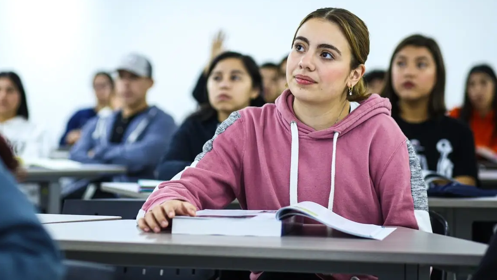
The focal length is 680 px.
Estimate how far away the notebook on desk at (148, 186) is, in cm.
280.1
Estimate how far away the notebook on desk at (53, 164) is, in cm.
409.8
